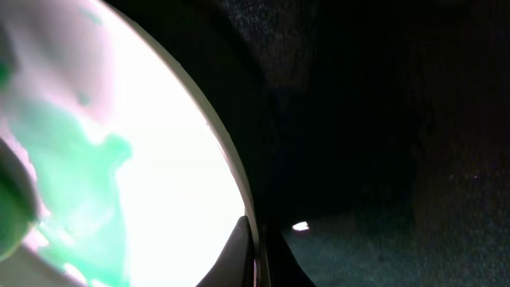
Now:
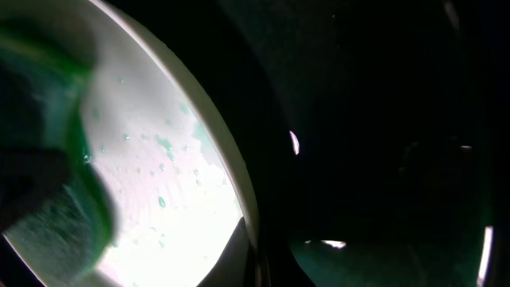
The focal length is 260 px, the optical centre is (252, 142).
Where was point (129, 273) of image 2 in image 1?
out of view
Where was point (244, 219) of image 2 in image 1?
on the gripper
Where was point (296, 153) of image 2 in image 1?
moved
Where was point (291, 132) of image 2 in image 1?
moved
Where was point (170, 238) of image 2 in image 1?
out of view
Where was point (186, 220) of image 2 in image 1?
out of view
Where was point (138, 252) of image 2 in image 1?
out of view
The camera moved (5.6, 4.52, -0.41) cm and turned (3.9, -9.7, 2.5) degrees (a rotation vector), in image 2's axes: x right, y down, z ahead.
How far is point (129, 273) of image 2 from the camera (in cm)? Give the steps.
Match in image 1: out of view, so can't triangulate
Estimated depth ≈ 15.4 cm
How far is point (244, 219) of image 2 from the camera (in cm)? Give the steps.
Match in image 1: it moves with the camera, so can't triangulate
Estimated depth ≈ 8.9 cm
